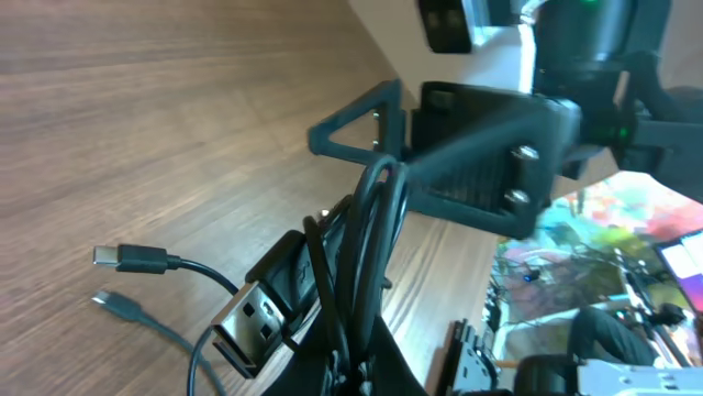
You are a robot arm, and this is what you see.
camera range to the wooden worktop seen at (x=165, y=110) (mm) = 343
the surface at (x=645, y=237) z-depth (mm) = 1975
larger camera distance the surface at (x=97, y=299) or the surface at (x=546, y=306) = surface at (x=546, y=306)
the surface at (x=477, y=189)-the surface at (x=419, y=345) closer to camera = surface at (x=477, y=189)
